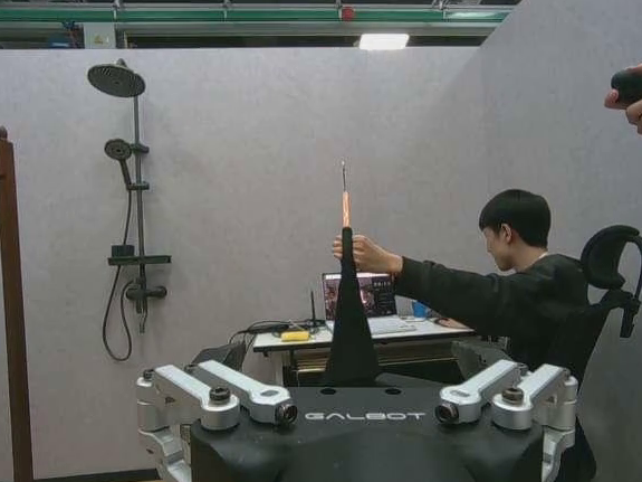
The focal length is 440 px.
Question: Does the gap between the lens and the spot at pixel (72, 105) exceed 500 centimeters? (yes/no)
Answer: No

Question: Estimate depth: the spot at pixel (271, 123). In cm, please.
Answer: 227.4 centimeters

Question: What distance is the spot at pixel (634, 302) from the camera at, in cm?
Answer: 105.7 centimeters

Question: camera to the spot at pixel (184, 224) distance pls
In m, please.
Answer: 2.222 meters

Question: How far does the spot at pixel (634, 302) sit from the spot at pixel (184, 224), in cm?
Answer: 188.9 centimeters

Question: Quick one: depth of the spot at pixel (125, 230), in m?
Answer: 2.191 meters

